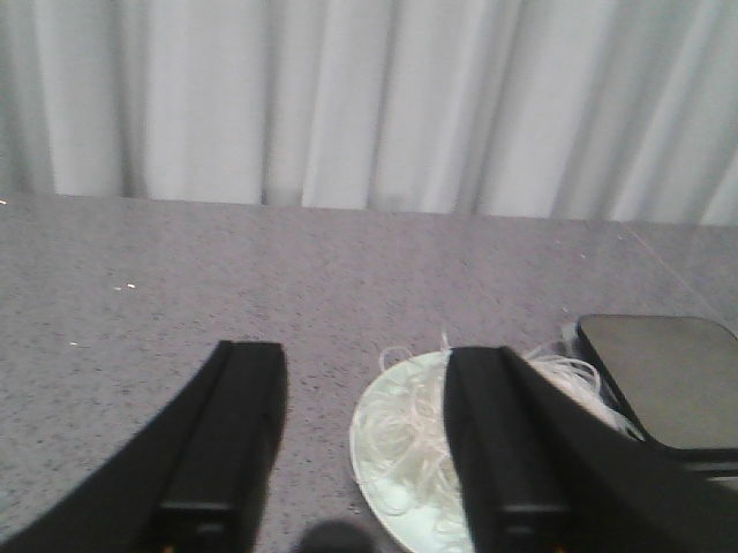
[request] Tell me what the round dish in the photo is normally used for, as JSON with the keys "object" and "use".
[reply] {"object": "plate", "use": "holding or serving food"}
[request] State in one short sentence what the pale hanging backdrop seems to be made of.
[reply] It seems to be made of fabric.
[request] The surface at column 236, row 416 vs the surface at column 35, row 113: is the first one nearer the camera?
[reply] yes
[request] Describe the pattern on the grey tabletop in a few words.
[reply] Fine, light and dark speckles
[request] Depth estimate for the plate at column 386, row 490, please. No need to be exact. Answer in a sentence.
[reply] The z-distance from the camera to the plate at column 386, row 490 is 326 millimeters.
[request] depth of the vermicelli at column 415, row 426
No need to be exact. Answer in a sentence.
[reply] In camera coordinates, the vermicelli at column 415, row 426 has a depth of 340 millimeters.
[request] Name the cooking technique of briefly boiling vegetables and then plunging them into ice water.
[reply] Blanching
